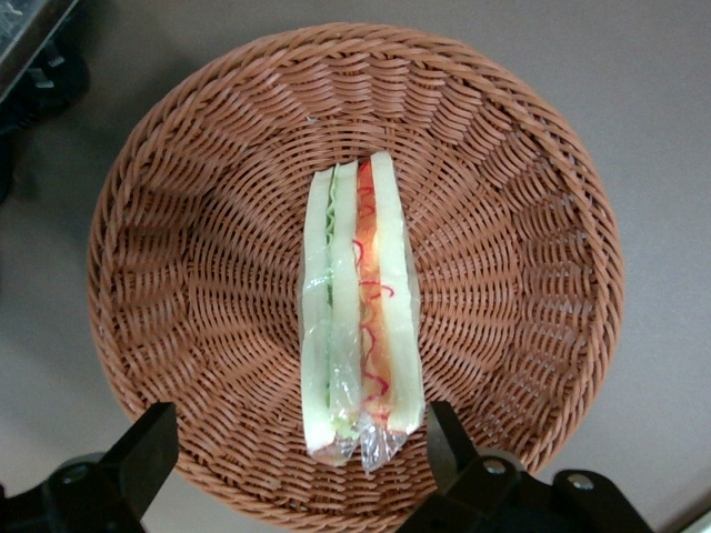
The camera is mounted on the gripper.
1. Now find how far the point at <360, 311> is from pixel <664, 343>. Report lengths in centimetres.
Just about 23.4 centimeters.
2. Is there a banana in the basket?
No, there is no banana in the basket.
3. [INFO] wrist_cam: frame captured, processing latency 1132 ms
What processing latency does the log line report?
1132 ms
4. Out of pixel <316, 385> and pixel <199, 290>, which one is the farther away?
Pixel <199, 290>, it's more distant.
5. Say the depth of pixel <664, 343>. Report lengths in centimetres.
29.2 centimeters from the camera.
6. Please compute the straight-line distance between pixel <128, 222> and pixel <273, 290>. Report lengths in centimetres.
Looks like 9.1 centimeters.
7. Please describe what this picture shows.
A wrapped sandwich with white bread and a layered filling lies in a round brown wicker basket on a grey surface, with black gripper fingers at the bottom edge.
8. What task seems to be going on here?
The gripper seems to be either picking a wrapped sandwich out of a basket or placing it there.
